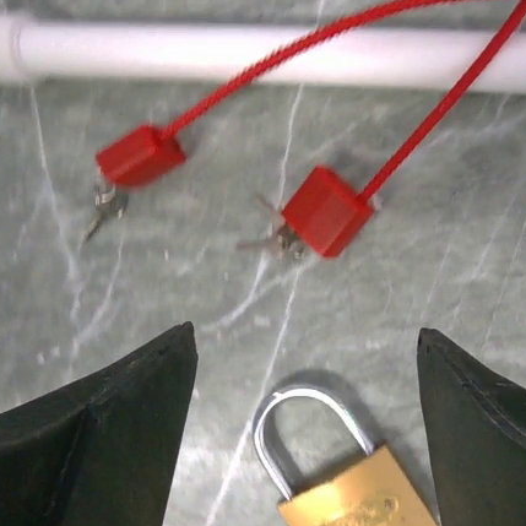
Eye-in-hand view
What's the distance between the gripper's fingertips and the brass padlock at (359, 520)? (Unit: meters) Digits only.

0.154

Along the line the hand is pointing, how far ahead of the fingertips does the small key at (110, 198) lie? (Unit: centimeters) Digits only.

12.6

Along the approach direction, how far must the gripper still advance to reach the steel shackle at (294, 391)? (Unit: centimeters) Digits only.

4.6

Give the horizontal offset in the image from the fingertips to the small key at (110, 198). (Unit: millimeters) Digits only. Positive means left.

107

